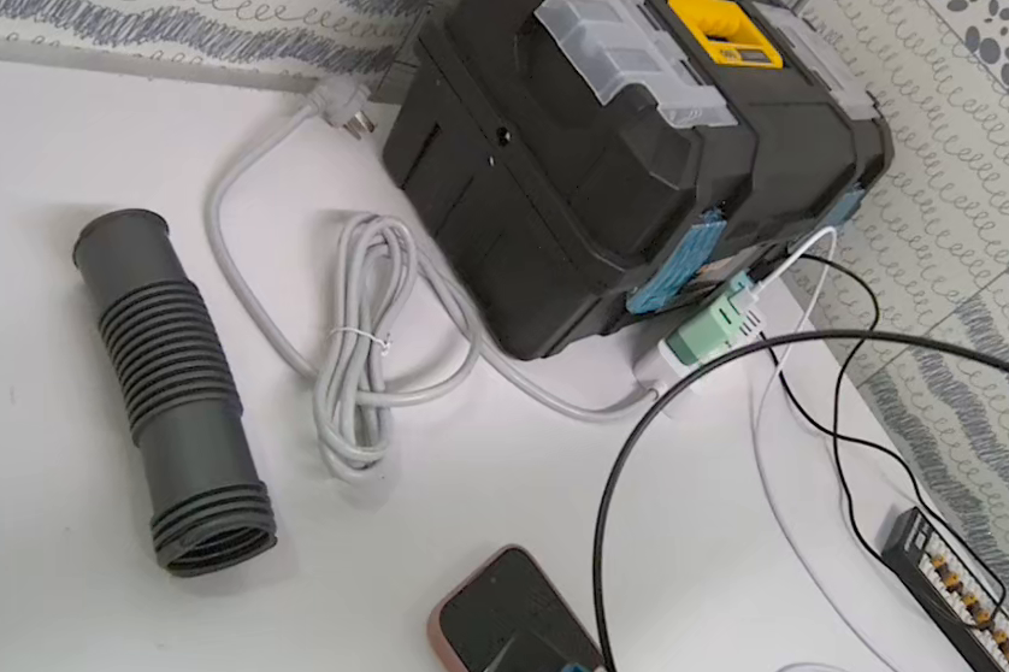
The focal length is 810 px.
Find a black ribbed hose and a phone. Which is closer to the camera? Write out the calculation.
Black ribbed hose: at (210, 528), depth ≈ 32.6 cm
Phone: at (506, 602), depth ≈ 41.7 cm
Comparison: 32.6 < 41.7
Closer: black ribbed hose
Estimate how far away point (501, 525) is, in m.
0.46
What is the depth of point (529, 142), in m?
0.48
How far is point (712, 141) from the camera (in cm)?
47.0
